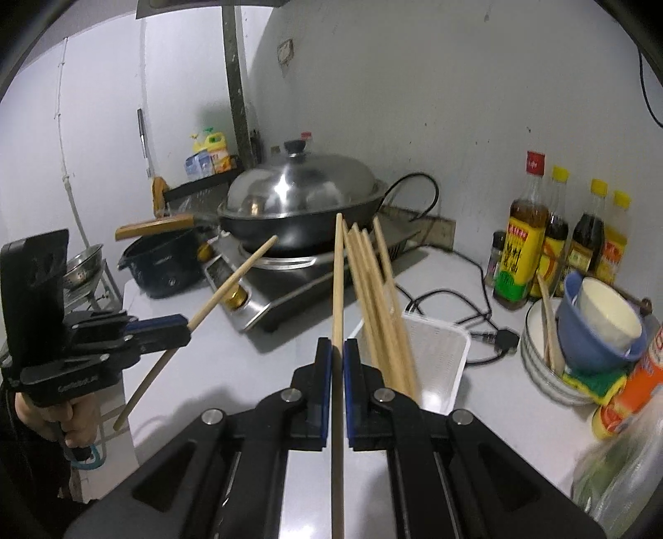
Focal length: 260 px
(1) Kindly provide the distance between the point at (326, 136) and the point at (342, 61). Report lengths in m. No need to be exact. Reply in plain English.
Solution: Straight-line distance, the point at (326, 136) to the point at (342, 61): 0.25 m.
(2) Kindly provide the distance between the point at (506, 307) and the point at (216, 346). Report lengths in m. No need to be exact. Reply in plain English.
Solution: Straight-line distance, the point at (506, 307) to the point at (216, 346): 0.50 m.
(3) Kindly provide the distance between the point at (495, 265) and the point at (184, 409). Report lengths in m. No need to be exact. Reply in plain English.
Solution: Straight-line distance, the point at (495, 265) to the point at (184, 409): 0.55 m.
